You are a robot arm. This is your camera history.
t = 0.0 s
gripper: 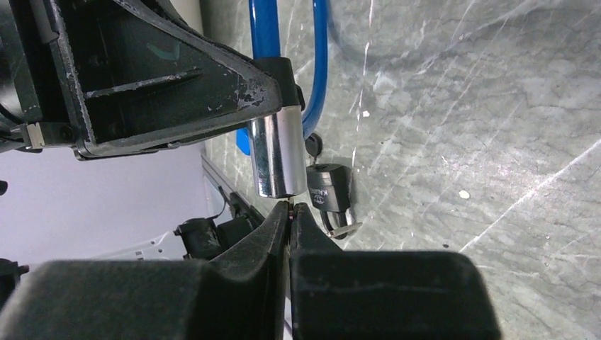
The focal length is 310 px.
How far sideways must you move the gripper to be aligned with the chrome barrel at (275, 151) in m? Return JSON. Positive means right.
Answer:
{"right_m": -0.007}
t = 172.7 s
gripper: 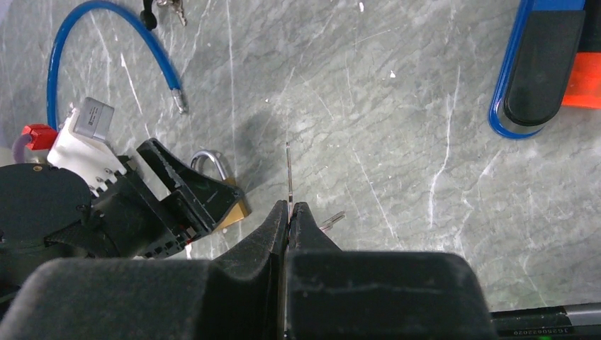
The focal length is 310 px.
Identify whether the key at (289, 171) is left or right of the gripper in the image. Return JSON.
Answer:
{"answer": "left"}
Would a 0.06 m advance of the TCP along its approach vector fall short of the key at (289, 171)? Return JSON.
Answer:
{"answer": true}
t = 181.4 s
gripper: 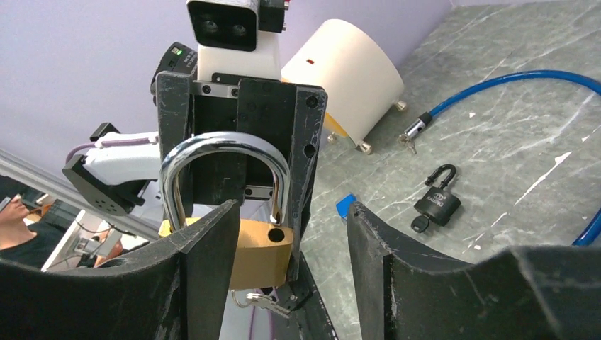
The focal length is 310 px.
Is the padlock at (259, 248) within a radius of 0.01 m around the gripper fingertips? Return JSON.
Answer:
{"answer": false}
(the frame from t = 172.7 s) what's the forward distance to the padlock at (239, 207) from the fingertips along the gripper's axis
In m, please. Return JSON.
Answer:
{"answer_m": 0.114}
